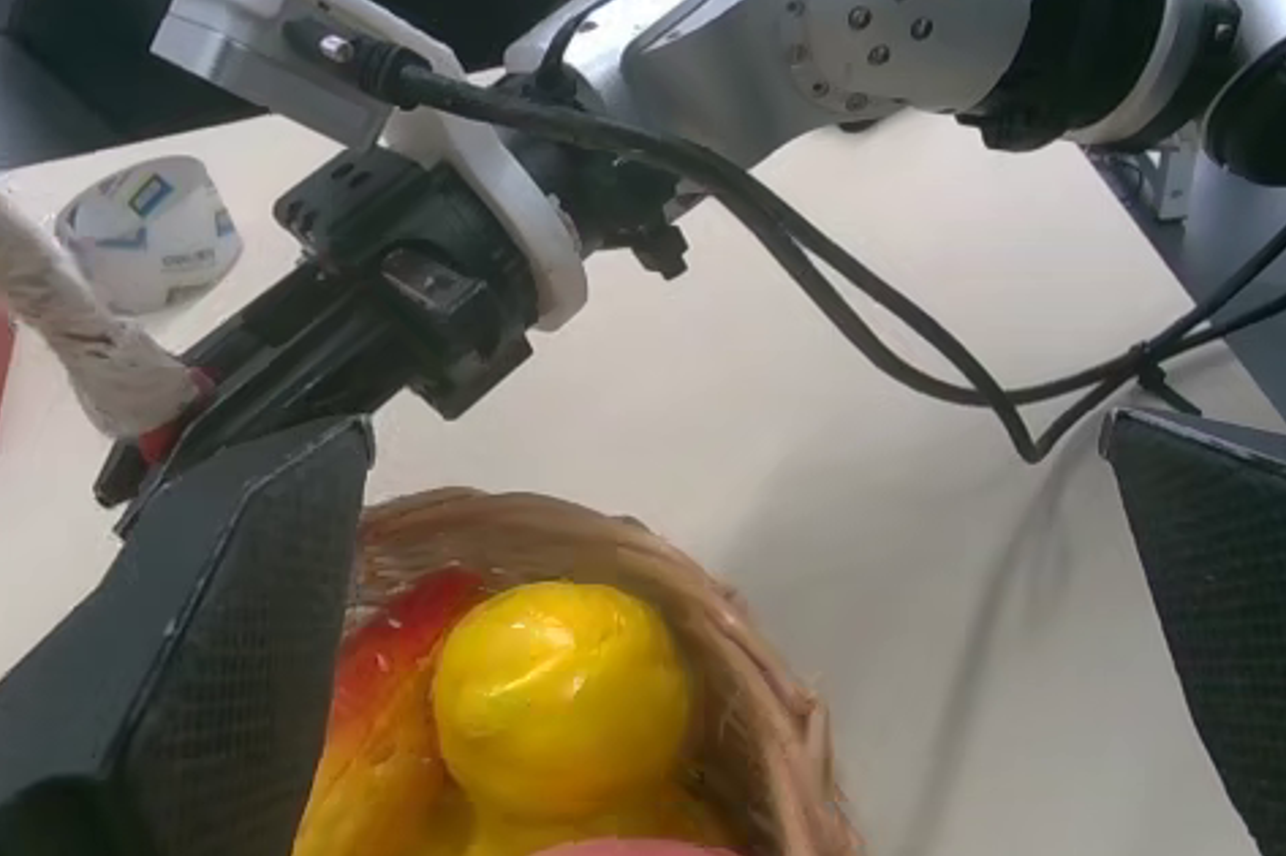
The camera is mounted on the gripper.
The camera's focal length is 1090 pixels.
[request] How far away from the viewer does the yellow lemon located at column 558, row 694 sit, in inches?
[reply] ~9.8 inches
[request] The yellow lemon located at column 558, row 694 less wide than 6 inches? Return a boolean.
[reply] true
